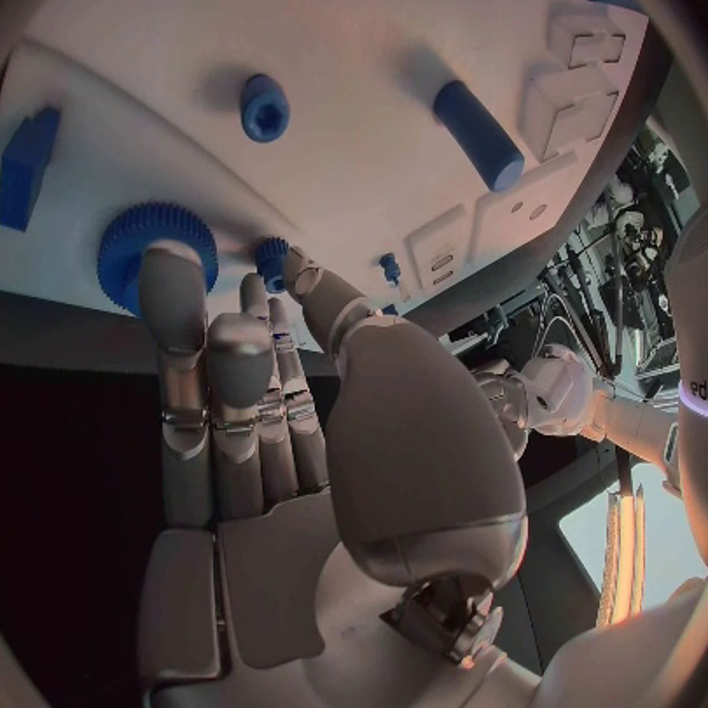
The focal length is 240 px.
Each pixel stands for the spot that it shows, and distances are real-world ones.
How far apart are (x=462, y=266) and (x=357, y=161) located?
8.04 inches

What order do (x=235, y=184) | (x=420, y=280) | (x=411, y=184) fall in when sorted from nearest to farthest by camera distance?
1. (x=235, y=184)
2. (x=411, y=184)
3. (x=420, y=280)

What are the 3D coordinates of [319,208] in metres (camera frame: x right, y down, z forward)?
(-0.016, -0.056, 0.104)

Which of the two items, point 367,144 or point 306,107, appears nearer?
point 306,107

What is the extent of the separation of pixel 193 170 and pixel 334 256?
0.104m

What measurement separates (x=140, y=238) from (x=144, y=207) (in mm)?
11

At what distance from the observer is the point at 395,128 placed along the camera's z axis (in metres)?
0.079

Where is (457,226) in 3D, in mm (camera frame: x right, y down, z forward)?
(83, -81, 169)

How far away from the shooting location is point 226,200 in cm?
8.6

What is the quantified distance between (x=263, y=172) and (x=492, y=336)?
163.0 centimetres

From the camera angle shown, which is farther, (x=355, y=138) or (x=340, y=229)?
(x=340, y=229)

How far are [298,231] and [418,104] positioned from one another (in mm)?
82

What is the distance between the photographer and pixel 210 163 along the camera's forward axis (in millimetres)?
68

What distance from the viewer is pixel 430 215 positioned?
159mm

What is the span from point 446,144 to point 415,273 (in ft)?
0.463

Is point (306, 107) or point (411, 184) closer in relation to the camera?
point (306, 107)

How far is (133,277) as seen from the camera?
0.069m

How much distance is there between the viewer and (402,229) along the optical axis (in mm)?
162

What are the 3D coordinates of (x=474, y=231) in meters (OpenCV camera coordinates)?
(0.113, -0.091, 0.193)

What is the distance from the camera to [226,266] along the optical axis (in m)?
0.121

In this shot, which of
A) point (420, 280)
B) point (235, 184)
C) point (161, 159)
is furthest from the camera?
point (420, 280)

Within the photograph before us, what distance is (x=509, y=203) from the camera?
16.1 cm

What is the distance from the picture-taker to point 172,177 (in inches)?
2.51
